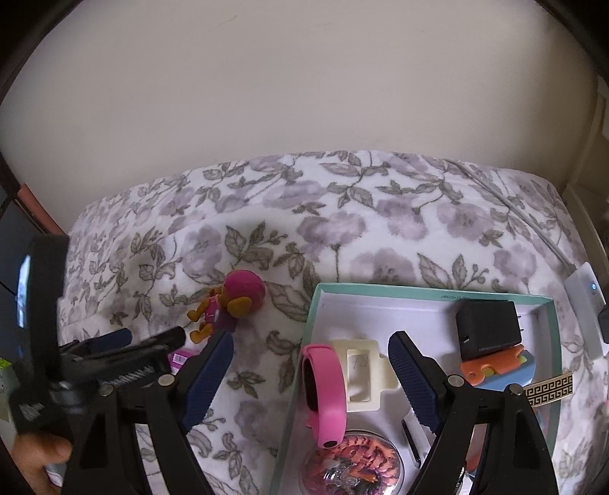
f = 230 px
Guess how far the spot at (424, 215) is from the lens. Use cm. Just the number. 23.4
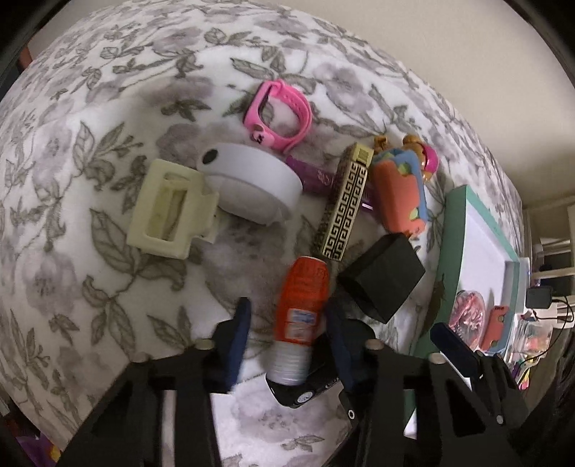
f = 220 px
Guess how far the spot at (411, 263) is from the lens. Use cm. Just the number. 13.5
